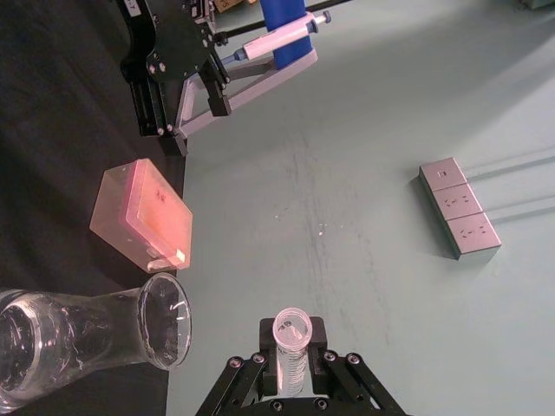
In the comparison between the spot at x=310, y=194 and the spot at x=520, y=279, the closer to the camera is the spot at x=520, y=279.
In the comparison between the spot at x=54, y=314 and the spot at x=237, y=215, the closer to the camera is the spot at x=54, y=314.
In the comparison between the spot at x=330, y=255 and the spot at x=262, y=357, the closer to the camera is the spot at x=262, y=357.
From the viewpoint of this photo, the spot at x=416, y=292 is 738 millimetres away.
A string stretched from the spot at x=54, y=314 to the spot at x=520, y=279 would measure 822 millimetres.
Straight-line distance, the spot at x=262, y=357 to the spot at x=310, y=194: 816 millimetres.
